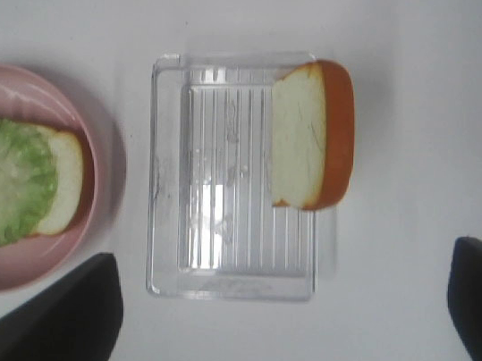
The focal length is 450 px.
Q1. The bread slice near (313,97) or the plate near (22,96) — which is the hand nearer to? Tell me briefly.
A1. Should be the bread slice.

